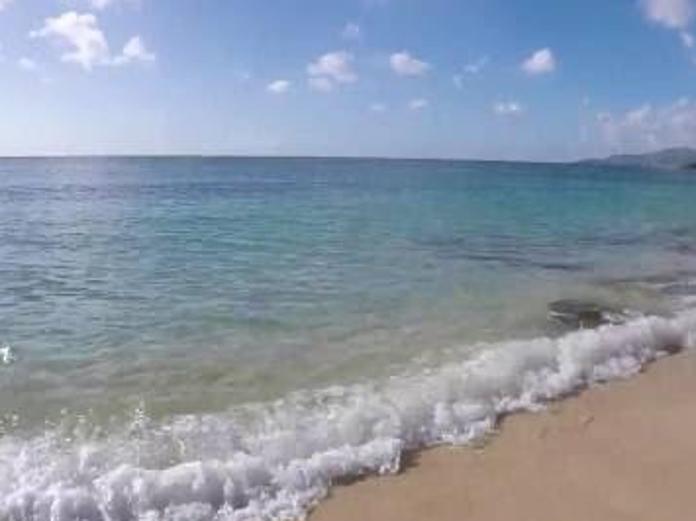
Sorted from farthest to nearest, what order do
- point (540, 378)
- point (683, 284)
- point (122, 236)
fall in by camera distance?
point (122, 236), point (683, 284), point (540, 378)

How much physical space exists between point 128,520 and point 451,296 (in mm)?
7452

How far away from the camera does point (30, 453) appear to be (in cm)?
553

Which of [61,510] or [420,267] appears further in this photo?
[420,267]

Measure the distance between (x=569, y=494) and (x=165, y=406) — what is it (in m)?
4.11

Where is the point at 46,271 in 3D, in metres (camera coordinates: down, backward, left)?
(0.20, -14.57, 6.55)

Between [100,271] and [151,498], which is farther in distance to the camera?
[100,271]

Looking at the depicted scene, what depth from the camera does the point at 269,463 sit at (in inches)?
198

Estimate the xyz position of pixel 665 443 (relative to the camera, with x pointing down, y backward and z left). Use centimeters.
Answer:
(168, -500, -289)

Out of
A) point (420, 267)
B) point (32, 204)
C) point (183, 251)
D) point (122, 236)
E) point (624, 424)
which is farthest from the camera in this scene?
point (32, 204)

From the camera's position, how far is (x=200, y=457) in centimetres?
526

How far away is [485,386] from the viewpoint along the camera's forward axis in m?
6.40

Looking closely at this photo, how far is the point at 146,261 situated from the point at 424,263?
696 cm

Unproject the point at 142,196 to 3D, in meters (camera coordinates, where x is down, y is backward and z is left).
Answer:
(-4.98, -48.49, 15.28)

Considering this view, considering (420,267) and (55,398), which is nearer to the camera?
(55,398)

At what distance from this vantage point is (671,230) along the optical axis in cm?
2214

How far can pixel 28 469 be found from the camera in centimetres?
518

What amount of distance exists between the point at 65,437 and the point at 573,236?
18100 mm

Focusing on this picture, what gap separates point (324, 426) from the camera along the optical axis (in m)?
5.64

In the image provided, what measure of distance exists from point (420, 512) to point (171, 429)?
2.63 meters

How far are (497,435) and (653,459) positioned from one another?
141 cm

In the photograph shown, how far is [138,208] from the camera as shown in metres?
36.4

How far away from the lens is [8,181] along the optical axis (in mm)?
78761
